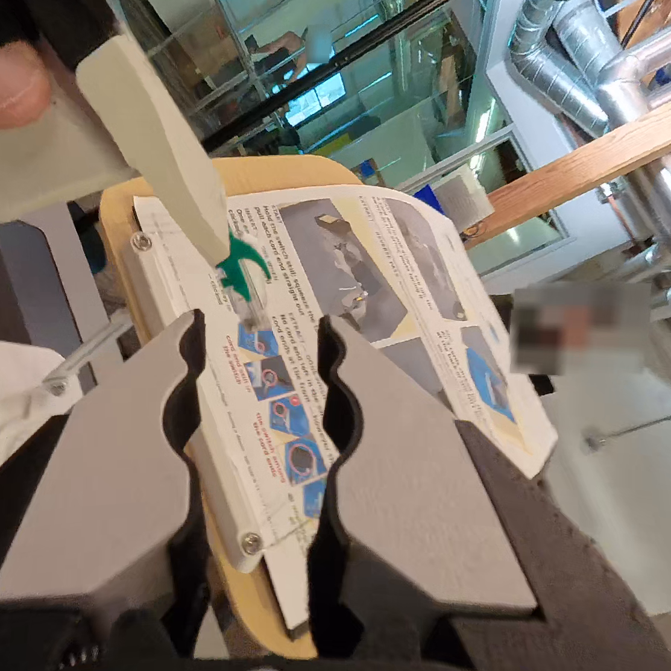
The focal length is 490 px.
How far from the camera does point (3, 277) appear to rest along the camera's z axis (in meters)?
0.406

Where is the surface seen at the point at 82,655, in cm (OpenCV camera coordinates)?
(-3.3, 4.1, 5.5)

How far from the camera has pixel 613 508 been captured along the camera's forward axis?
4.192m

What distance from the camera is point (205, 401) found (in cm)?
26.6

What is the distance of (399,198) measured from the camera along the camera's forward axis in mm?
481

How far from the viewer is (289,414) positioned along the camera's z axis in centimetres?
31.4

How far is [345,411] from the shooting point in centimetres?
10.2

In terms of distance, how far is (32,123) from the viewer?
10.7cm

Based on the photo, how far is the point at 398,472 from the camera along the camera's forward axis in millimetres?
83

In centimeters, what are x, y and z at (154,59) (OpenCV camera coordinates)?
(-176.0, -257.6, 453.1)

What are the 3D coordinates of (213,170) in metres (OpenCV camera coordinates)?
(-0.034, -0.043, 0.127)

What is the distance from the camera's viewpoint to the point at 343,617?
25.5cm
